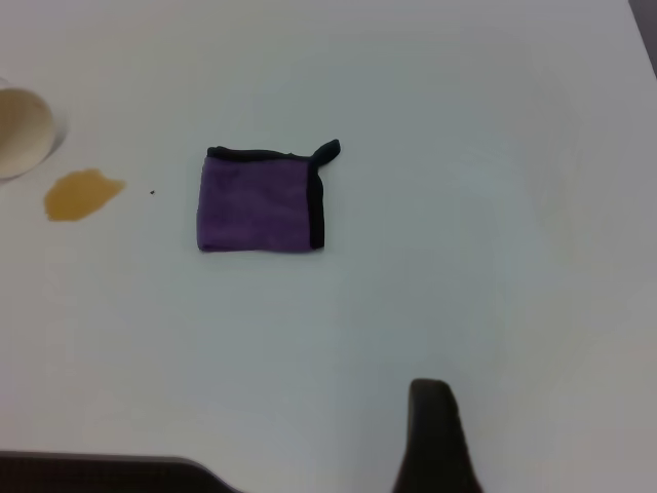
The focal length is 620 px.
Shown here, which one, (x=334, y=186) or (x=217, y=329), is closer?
(x=217, y=329)

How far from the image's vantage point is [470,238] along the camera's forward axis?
562 millimetres

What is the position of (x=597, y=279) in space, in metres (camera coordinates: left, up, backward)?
(-0.235, -0.024, -0.538)

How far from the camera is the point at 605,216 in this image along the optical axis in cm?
57.4

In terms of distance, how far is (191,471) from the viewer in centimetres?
45.5

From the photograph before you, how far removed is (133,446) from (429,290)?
26.5 cm

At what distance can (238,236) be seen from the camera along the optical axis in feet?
1.810

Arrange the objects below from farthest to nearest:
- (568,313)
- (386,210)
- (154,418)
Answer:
(386,210)
(568,313)
(154,418)

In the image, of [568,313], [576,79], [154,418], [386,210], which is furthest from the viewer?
[576,79]

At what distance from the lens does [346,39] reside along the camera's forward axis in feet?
2.314

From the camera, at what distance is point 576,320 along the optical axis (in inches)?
20.37

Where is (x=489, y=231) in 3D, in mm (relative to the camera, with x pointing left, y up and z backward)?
(-150, 18, -566)

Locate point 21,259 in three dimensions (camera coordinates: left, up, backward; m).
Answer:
(0.264, -0.007, -0.551)

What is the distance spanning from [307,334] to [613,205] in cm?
30.9

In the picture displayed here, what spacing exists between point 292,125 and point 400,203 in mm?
143

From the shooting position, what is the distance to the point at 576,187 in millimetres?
592

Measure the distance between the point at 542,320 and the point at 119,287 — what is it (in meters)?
0.356

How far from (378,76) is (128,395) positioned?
1.350 ft

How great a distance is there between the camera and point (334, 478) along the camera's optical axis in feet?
1.481

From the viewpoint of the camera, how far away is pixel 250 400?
48.2 cm

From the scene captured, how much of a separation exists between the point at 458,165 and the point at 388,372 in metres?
0.226

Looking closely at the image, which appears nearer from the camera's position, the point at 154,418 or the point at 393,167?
the point at 154,418

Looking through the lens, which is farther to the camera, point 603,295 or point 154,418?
point 603,295
